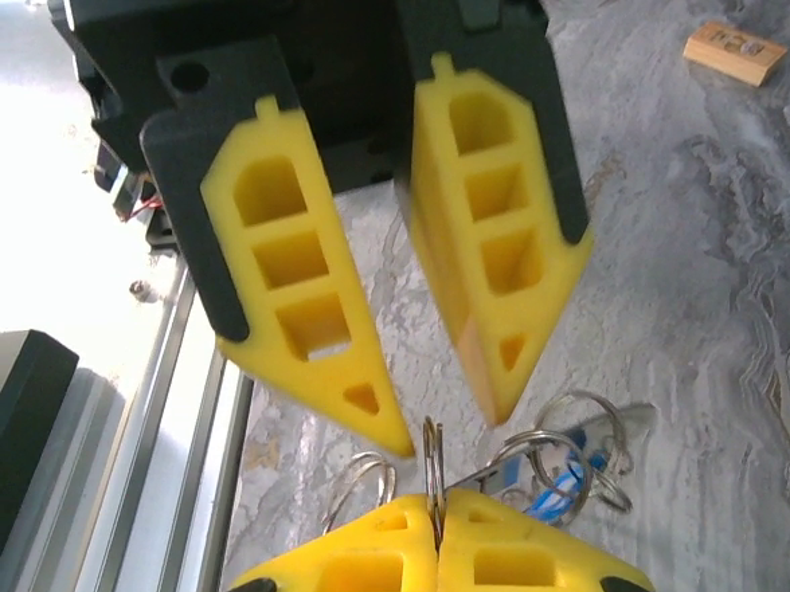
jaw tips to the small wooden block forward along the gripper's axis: 33.7 centimetres
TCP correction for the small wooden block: right by 21.0 centimetres, up by 8.8 centimetres
